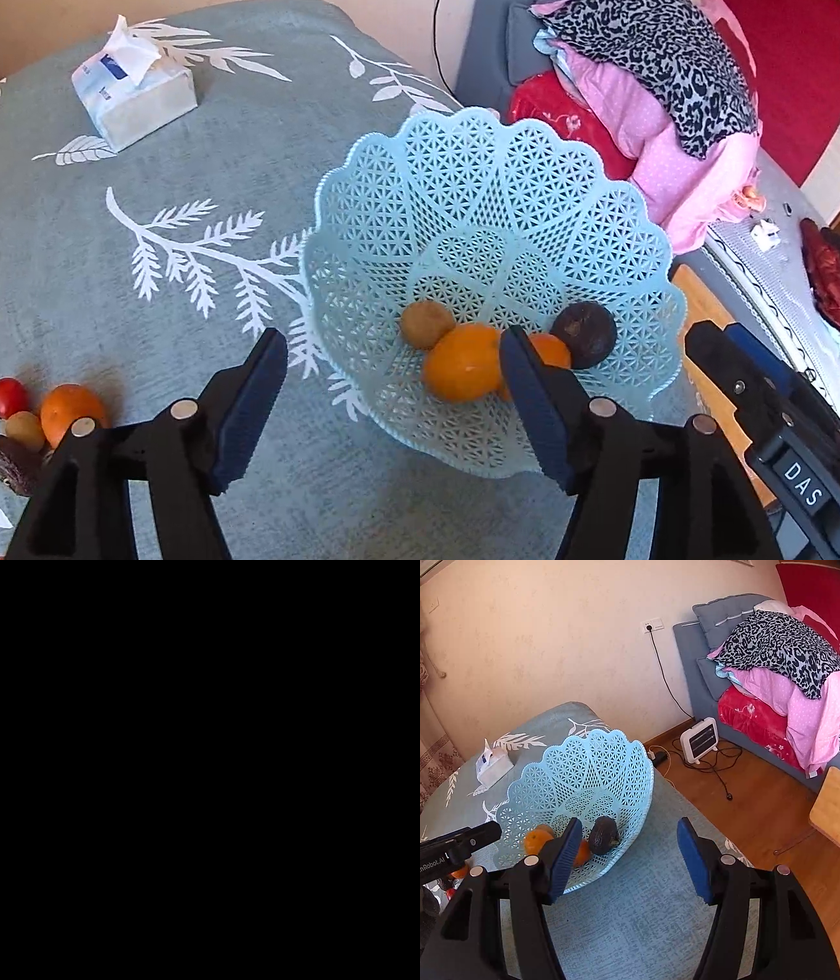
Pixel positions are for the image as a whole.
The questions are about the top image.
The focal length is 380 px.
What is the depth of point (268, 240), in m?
0.229
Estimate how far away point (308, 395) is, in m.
0.175
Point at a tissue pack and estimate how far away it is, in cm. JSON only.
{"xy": [136, 99], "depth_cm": 23.8}
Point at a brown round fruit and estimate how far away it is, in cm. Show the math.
Position in the image: (426, 323)
Opposite edges: (405, 340), (443, 305)
Apparent size = sqrt((443 - 405)^2 + (340 - 305)^2) = 52 px
Physical size ≈ 2.7 cm
Depth = focal length * physical size / apparent size = 380 * 2.7 / 52 = 19.7 cm
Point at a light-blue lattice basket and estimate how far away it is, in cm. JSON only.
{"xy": [490, 173], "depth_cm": 25.2}
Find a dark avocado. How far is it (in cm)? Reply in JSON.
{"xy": [585, 334], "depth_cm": 18.0}
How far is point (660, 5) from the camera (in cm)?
96.9
